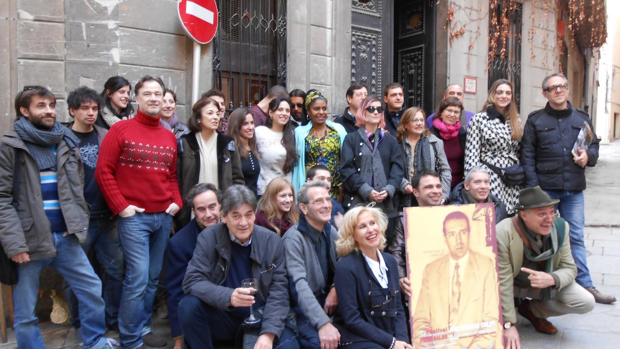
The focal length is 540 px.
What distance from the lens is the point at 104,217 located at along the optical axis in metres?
4.41

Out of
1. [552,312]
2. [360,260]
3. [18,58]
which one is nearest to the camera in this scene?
[360,260]

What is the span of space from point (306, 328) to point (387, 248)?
123 cm

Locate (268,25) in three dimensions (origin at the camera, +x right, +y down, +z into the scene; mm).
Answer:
(-579, -2067, 7477)

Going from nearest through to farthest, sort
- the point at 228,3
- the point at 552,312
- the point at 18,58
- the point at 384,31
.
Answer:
the point at 552,312
the point at 18,58
the point at 228,3
the point at 384,31

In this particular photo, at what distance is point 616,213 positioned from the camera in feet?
32.5

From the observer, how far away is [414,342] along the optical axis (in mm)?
3734

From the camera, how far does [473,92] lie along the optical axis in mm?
10234

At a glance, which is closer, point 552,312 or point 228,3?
point 552,312

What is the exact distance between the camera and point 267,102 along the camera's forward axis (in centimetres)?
593

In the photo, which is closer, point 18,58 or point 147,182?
point 147,182

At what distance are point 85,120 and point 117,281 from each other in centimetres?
138

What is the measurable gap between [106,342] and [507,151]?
13.1 feet

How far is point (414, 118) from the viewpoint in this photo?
5.34 m

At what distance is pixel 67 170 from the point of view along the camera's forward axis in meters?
3.91

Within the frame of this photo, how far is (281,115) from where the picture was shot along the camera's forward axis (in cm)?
530

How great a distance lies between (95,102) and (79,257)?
1.22m

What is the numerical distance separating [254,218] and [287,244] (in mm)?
363

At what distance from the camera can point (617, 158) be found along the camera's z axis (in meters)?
19.5

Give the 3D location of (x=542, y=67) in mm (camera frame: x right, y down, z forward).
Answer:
(5144, -2364, 11906)

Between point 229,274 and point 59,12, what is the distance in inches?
144

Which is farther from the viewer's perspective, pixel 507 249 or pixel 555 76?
pixel 555 76

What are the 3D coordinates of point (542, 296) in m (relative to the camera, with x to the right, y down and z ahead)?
(1.89, 0.99, 4.36)
